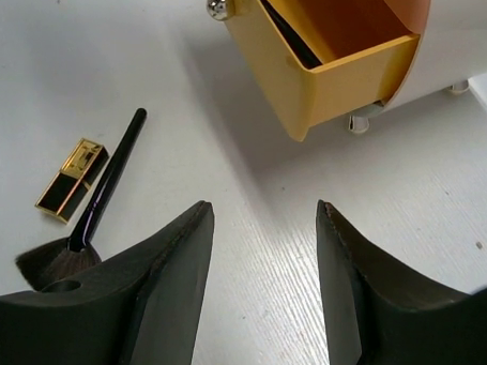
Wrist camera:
- How far are the gripper fingertips from the thin black brush @ (57, 260)?
- 27.8 centimeters.
- How far does the hand need to go straight ahead to be even with the metal knob?
- 20.6 centimeters.
- how far left or right do the fingers have to go to be in line with the metal knob
- 4.0 centimeters to the left.
